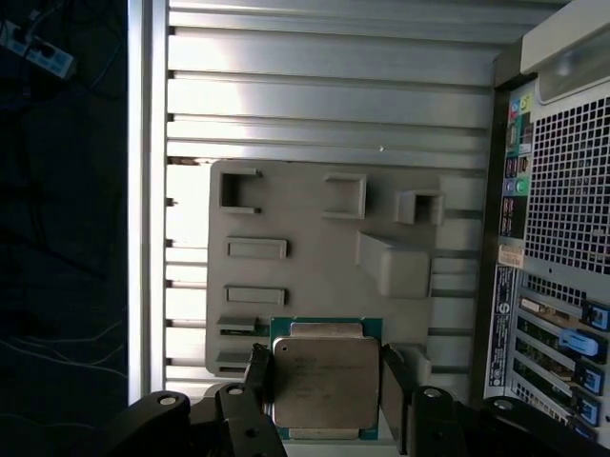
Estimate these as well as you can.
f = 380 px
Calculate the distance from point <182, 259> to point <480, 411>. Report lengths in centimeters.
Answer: Measured point to point, point <182, 259> and point <480, 411> are 31.2 centimeters apart.
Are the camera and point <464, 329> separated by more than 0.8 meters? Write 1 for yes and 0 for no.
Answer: 0
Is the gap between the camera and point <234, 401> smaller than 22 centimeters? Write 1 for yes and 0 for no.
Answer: 1
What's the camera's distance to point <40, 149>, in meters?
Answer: The camera is separated from point <40, 149> by 1.159 meters.
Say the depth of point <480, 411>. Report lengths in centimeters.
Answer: The z-distance from the camera to point <480, 411> is 10.5 centimeters.
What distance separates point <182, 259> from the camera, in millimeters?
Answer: Point <182, 259> appears at a camera distance of 367 millimeters.
